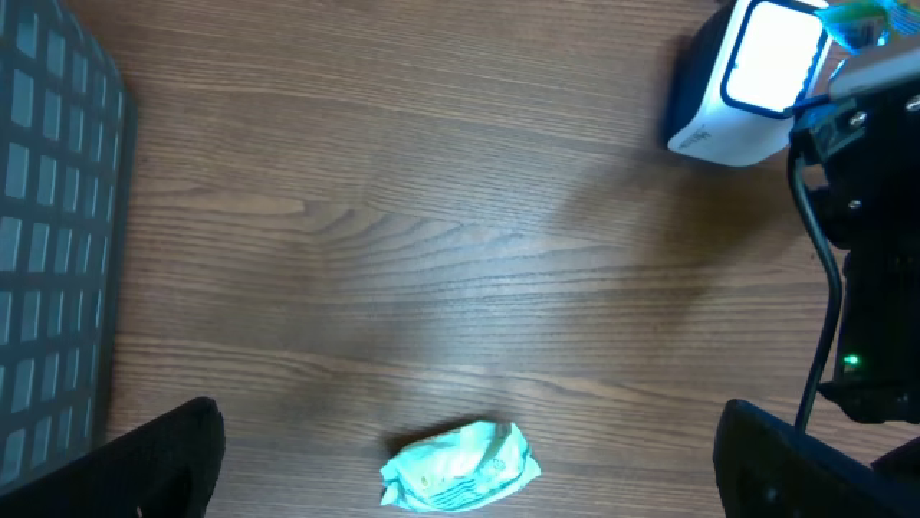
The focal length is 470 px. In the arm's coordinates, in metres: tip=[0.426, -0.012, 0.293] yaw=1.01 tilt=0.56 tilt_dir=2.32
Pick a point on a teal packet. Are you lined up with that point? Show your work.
Teal packet: at (457, 469)
Where the gripper would land: (403, 330)
Error right in the image ≈ 0.041 m
Error up in the image ≈ -0.101 m
Image right, in the arm's axes = (cos(yaw), sin(yaw)) = (cos(1.01), sin(1.01)) = (0.532, 0.847)
Image up, in the arm's axes = (-sin(yaw), cos(yaw)) = (-0.847, 0.532)
Move = error right × image right + error up × image up = 0.041 × (0.532, 0.847) + (-0.101) × (-0.847, 0.532) = (0.107, -0.019) m
Target = tip + move = (0.426, -0.012) + (0.107, -0.019) = (0.533, -0.031) m
Length of the move = √(0.107² + (-0.019)²) = 0.109 m
Lined up (within 0.02 m)? 0.109 ≥ 0.02, so no
